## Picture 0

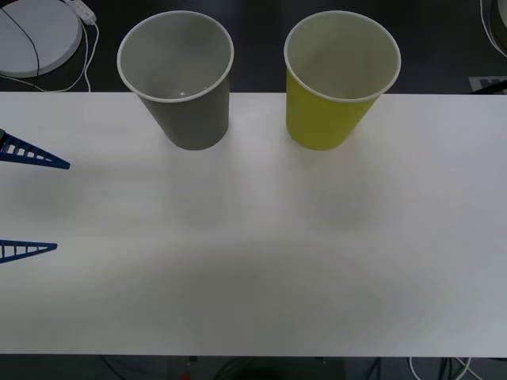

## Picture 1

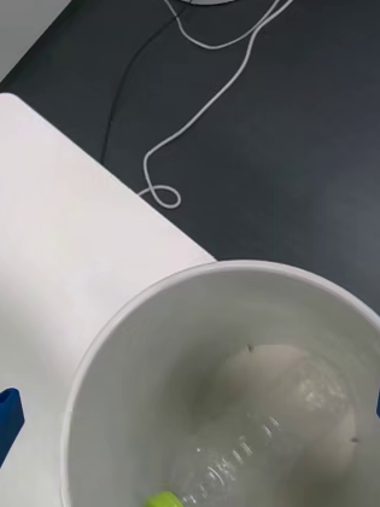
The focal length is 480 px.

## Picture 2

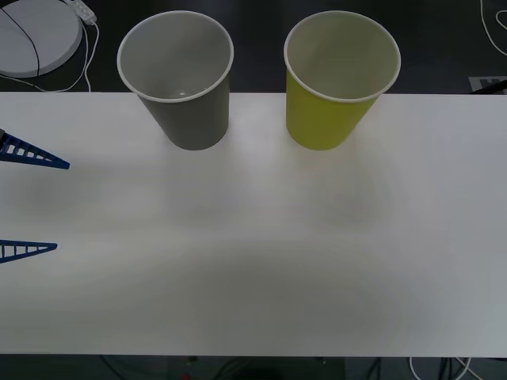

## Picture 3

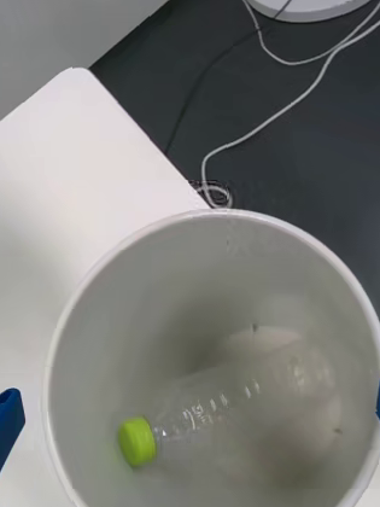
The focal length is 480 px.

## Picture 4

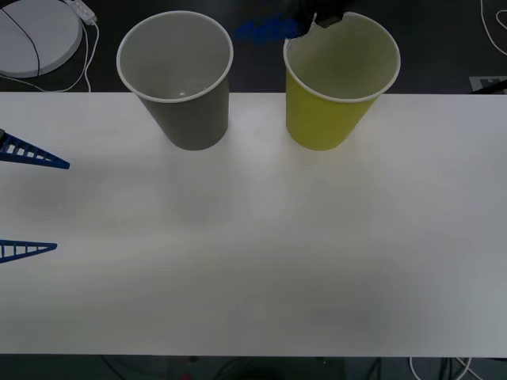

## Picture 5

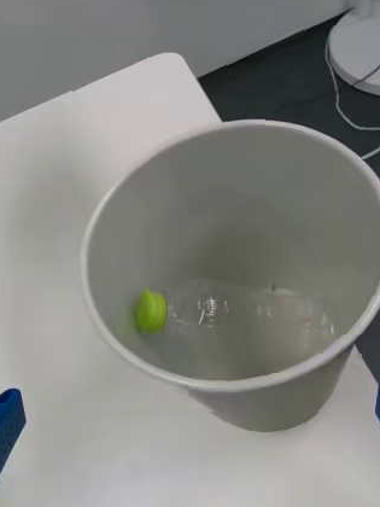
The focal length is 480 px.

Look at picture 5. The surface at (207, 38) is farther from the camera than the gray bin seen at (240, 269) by 4.2 feet.
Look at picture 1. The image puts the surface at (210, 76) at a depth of 4.8 feet.
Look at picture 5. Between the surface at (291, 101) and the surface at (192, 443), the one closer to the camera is the surface at (192, 443).
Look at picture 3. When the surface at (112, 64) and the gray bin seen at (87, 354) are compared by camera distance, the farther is the surface at (112, 64).
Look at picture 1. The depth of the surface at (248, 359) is 1.6 feet.
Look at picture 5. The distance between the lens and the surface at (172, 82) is 2.5 feet.
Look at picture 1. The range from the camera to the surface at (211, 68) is 4.8 feet.
